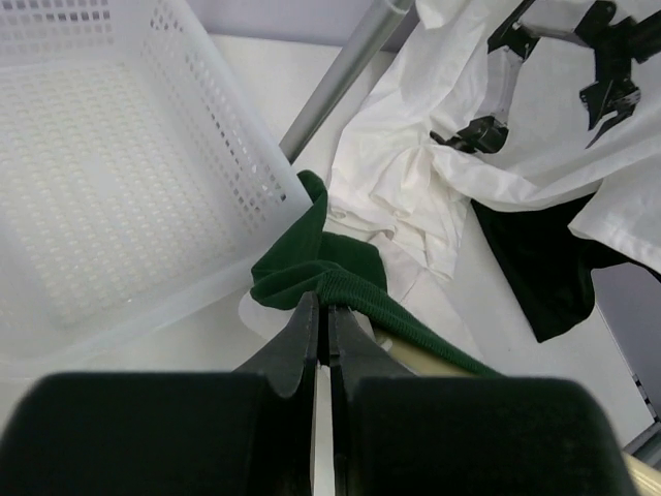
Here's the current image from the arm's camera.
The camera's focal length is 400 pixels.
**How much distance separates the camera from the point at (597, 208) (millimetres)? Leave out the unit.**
450

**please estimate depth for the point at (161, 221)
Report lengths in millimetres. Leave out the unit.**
404

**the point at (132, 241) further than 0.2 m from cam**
Yes

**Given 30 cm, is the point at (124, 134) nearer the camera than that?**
No

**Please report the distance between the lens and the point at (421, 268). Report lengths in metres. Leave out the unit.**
0.492

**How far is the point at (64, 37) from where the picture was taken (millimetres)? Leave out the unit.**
408

